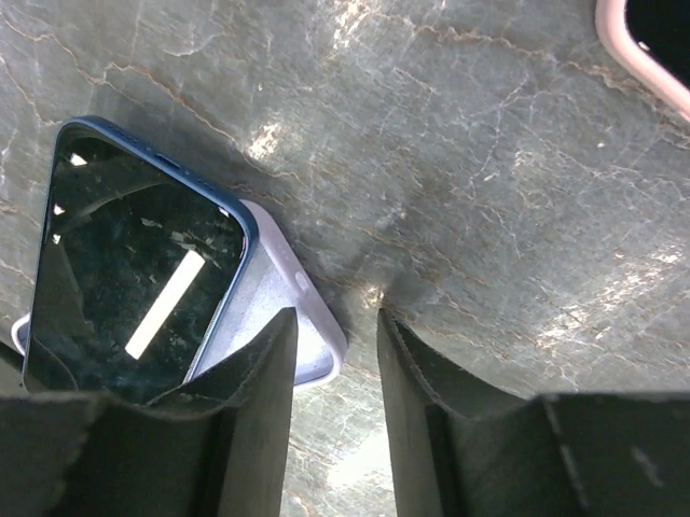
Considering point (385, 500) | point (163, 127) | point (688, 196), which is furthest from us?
point (385, 500)

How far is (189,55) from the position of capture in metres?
0.127

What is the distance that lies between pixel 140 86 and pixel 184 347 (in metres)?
0.091

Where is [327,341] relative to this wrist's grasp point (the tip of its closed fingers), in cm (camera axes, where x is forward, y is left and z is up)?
(0.4, 0.4, -0.9)

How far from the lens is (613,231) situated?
0.119 meters

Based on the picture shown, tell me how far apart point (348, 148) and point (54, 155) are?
0.305 feet

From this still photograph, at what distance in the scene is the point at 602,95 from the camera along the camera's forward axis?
0.106 metres

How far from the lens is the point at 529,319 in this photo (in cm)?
13.8

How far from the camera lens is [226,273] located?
0.135m

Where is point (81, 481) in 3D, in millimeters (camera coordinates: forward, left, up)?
(31, 19, -16)

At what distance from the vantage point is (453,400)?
72 millimetres

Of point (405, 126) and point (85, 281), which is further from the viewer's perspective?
point (85, 281)

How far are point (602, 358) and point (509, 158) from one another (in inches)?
2.95

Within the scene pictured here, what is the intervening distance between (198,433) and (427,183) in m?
0.100

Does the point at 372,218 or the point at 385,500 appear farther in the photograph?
the point at 385,500

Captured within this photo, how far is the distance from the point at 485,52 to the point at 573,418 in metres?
0.101

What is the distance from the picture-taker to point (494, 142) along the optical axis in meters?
0.117

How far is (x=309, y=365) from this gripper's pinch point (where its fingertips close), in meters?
0.026

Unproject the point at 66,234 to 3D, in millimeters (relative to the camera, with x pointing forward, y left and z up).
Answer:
(145, 96, 9)

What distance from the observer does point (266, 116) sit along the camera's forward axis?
0.130m

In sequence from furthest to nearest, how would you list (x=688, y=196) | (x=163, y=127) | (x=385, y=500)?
1. (x=385, y=500)
2. (x=163, y=127)
3. (x=688, y=196)

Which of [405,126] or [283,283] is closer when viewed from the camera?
[405,126]

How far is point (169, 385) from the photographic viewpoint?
16.6cm

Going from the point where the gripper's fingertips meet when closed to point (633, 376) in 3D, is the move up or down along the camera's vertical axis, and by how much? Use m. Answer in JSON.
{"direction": "down", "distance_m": 0.018}

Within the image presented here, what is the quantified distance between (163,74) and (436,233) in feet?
0.327

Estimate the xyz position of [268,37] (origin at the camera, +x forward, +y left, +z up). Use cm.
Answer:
(11.9, 2.1, 6.3)

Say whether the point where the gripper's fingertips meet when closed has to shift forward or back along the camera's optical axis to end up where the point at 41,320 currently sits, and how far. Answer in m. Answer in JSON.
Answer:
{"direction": "forward", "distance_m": 0.020}
